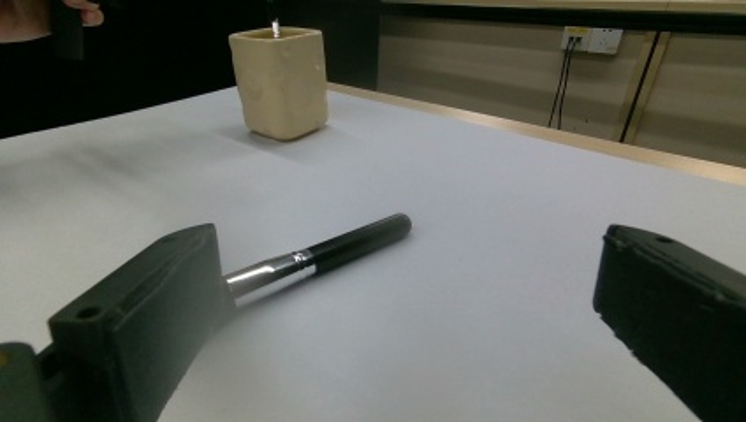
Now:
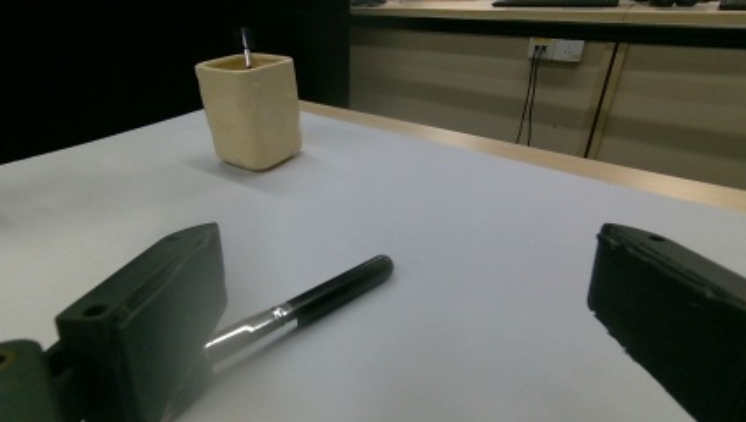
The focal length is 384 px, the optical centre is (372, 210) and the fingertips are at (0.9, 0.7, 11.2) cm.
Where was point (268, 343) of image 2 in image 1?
[286, 284]
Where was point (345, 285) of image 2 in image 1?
[363, 239]
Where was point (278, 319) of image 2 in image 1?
[298, 262]
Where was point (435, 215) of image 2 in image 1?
[456, 183]
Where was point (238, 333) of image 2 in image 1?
[260, 272]
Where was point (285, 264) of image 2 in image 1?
[305, 221]
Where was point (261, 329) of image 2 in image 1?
[281, 270]
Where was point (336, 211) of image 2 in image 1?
[359, 177]
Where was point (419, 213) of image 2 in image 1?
[440, 181]
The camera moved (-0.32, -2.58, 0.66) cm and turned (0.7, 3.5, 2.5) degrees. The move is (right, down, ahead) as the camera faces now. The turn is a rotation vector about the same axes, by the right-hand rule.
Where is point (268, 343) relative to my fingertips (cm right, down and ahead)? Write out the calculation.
Same point in image 1: (286, 284)
Lens distortion: small
Corrected for the turn = (286, 284) rotated by (-0.7, -3.5, -2.5) degrees = (264, 294)
Disparity in y = 294 - 343 = -49 px
Pixels from centre = 294 - 210 = 84 px
Depth = (focal length * move down - pixels from centre * move ahead) / disparity = (384 * (-2.58) - 84 * 0.66) / (-49) = (-990.72 - 55.44) / (-49) = -1046.16 / (-49) = 21.4 cm
Right of the camera = (x - centre x) * depth / focal length = (268 - 372) * 21.4 / 384 = -5.8 cm
Down from the camera = (y - centre y) * depth / focal length = (343 - 210) * 21.4 / 384 = 7.4 cm
From the fingertips = (right, down, depth) - fingertips = (-5.8, 7.4, 21.4) - (0.9, 0.7, 11.2) = (-6.7, 6.7, 10.2) cm
Between the fingers? no
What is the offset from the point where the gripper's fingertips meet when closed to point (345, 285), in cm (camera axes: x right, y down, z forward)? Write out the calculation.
Same point in image 1: (363, 239)
Lens distortion: small
Corrected for the turn = (363, 239) rotated by (-0.7, -3.5, -2.5) degrees = (341, 245)
Disparity in y = 245 - 285 = -40 px
Pixels from centre = 245 - 210 = 35 px
Depth = (focal length * move down - pixels from centre * move ahead) / disparity = (384 * (-2.58) - 35 * 0.66) / (-40) = (-990.72 - 23.1) / (-40) = -1013.82 / (-40) = 25.3 cm
Right of the camera = (x - centre x) * depth / focal length = (345 - 372) * 25.3 / 384 = -1.8 cm
Down from the camera = (y - centre y) * depth / focal length = (285 - 210) * 25.3 / 384 = 4.9 cm
From the fingertips = (right, down, depth) - fingertips = (-1.8, 4.9, 25.3) - (0.9, 0.7, 11.2) = (-2.7, 4.2, 14.1) cm
Between the fingers? no
